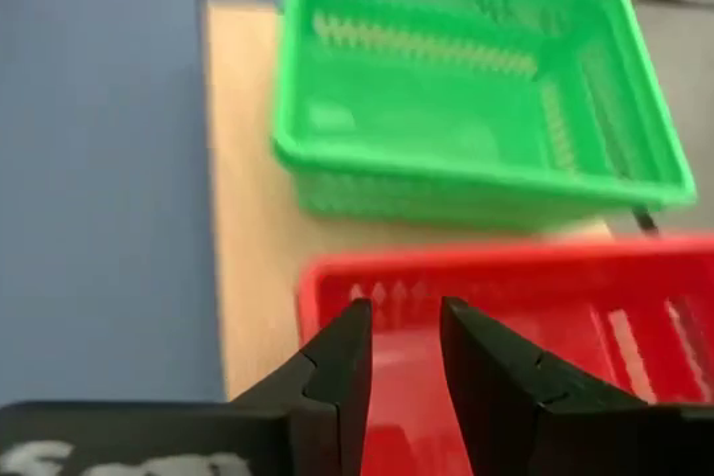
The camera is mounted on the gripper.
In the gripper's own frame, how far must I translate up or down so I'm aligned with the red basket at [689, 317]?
0.020 m down
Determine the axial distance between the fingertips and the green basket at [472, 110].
0.127 m
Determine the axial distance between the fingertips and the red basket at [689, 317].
0.029 m
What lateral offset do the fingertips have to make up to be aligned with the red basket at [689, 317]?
0.098 m to the right
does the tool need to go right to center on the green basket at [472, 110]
yes
